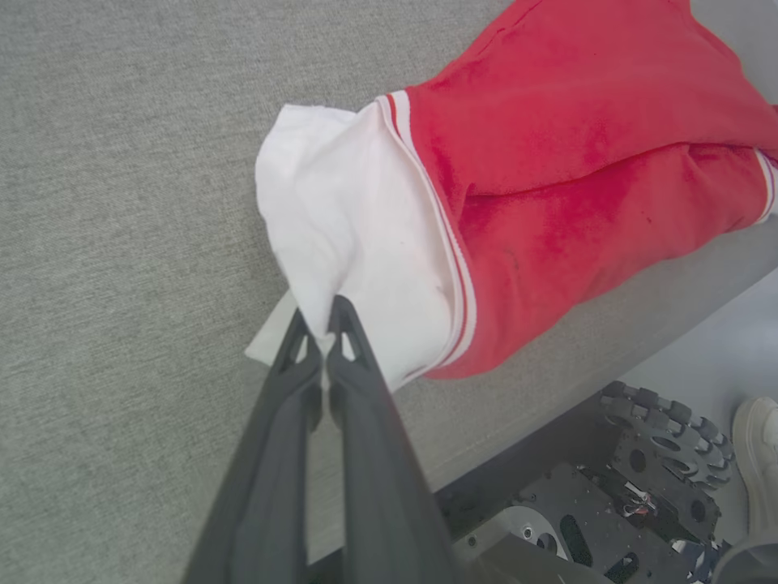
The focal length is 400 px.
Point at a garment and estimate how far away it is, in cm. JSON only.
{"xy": [558, 163], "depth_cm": 20.8}
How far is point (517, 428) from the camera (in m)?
0.21
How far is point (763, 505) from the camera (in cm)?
66.5
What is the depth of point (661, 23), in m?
0.27
